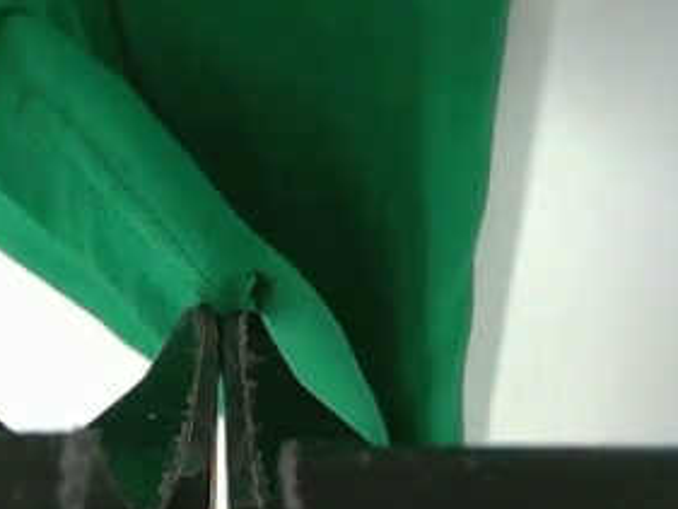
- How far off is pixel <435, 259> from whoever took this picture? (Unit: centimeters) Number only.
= 24.0
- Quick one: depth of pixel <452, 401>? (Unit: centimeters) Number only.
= 27.0
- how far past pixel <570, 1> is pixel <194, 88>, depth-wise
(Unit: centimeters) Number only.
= 5.9
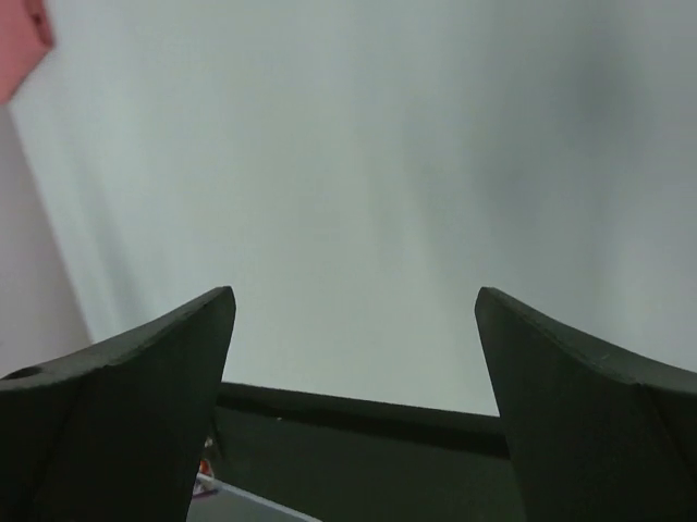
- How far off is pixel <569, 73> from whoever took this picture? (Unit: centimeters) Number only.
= 23.5
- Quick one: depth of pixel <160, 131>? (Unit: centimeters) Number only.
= 47.4
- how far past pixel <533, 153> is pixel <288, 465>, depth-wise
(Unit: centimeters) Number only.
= 20.7
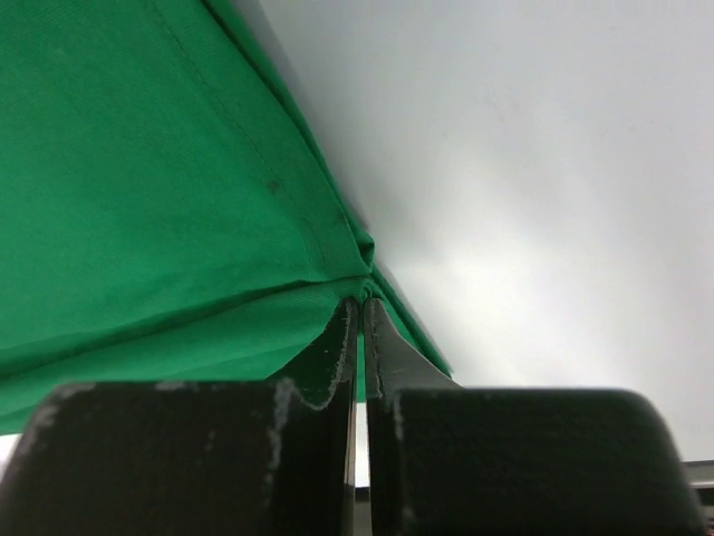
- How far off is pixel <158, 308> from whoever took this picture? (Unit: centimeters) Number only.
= 17.4
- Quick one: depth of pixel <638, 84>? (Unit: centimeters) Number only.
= 11.8
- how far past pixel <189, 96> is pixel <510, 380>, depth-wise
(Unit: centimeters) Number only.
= 10.2
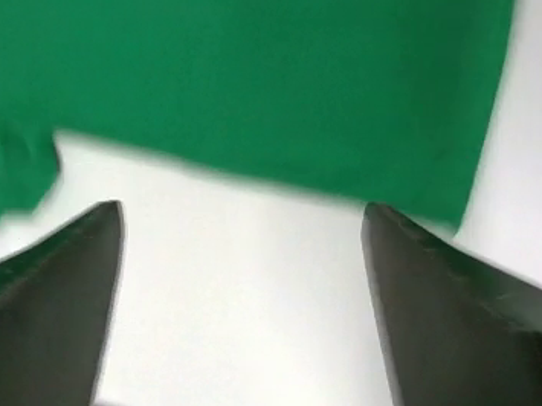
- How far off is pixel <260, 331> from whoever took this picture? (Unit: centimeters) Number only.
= 40.5
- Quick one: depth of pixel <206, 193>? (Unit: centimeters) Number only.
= 39.6
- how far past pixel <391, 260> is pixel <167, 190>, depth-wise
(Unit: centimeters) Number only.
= 27.8
